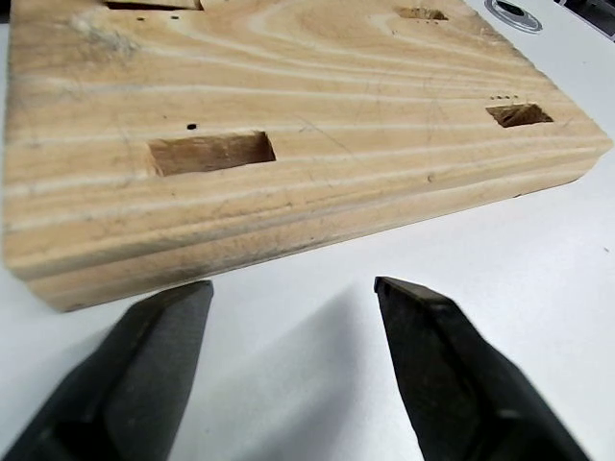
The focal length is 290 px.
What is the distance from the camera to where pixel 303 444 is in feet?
0.291

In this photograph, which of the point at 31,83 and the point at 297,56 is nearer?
the point at 31,83

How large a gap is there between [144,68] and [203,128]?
0.033m

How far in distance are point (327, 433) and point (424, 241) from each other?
93mm

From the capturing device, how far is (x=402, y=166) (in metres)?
0.110

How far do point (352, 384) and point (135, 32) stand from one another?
0.495 feet

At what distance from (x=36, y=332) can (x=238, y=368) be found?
0.063 meters

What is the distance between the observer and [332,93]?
12.1 centimetres

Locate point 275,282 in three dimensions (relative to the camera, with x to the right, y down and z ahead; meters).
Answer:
(-0.011, 0.012, 0.114)

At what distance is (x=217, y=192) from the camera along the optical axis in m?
0.085

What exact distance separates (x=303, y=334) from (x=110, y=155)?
0.272ft

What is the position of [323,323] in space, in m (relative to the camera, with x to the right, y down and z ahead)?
(0.007, 0.027, 0.110)

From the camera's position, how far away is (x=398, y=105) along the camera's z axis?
0.129m

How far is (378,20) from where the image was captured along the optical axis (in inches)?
6.32

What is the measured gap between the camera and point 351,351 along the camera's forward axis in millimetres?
107

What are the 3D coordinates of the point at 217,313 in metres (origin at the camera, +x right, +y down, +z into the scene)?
(-0.031, 0.022, 0.104)

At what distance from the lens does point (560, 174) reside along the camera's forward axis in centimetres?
16.4

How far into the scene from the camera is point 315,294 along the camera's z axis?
115 mm

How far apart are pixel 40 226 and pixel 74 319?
0.038 meters

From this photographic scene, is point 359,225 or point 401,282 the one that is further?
point 359,225
